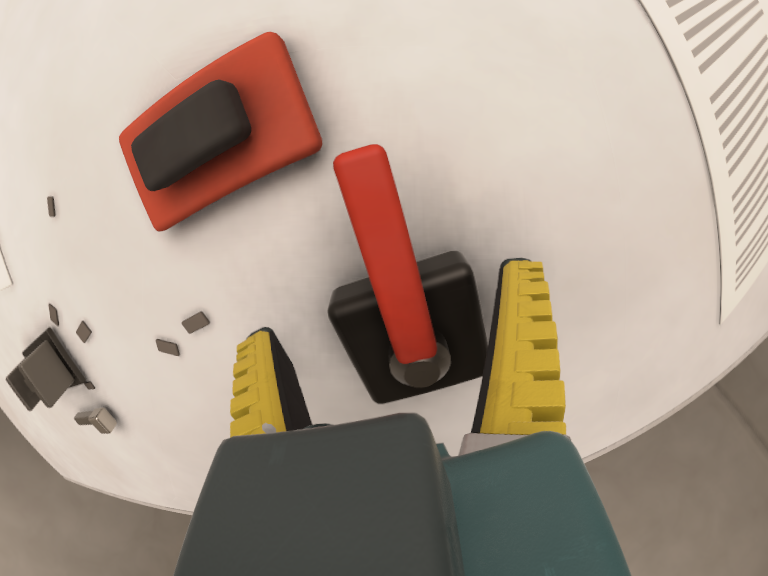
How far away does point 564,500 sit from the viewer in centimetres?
3.3

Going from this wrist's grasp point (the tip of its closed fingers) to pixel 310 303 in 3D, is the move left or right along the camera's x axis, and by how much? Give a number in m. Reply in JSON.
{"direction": "left", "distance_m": 0.042}

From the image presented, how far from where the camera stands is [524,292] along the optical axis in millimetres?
100

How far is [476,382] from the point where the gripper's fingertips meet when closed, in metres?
0.095

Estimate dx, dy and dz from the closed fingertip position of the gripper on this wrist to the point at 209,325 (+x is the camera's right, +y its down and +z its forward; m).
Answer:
(-0.112, 0.009, 0.031)

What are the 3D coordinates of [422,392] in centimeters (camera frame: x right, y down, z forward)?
(2.1, 5.7, 16.0)

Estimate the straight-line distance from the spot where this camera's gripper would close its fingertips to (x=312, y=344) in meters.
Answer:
0.061

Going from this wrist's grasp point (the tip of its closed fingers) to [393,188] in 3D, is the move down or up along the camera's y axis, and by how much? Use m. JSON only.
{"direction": "up", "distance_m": 0.047}

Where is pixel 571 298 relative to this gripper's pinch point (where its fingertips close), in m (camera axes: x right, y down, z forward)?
(0.115, -0.009, 0.026)

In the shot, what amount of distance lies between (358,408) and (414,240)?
12.5cm

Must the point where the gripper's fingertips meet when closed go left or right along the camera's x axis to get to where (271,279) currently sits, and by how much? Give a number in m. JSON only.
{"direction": "left", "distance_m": 0.063}

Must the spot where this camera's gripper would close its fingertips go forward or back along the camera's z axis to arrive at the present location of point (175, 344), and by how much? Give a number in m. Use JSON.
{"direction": "forward", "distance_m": 0.036}

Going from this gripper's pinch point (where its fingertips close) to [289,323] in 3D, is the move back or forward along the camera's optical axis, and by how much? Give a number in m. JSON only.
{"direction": "forward", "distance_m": 0.031}

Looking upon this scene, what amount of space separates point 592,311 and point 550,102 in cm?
13.3

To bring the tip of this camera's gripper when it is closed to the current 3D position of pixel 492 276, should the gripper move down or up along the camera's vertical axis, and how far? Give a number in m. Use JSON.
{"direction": "up", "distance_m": 0.021}

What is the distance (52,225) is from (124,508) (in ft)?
8.843

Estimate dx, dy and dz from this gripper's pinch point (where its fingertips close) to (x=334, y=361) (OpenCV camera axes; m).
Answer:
(-0.033, 0.030, 0.044)

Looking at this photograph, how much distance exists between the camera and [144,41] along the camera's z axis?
0.304 ft

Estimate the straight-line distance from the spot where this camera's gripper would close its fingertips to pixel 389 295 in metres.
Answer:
0.033

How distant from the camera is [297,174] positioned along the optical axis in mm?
135
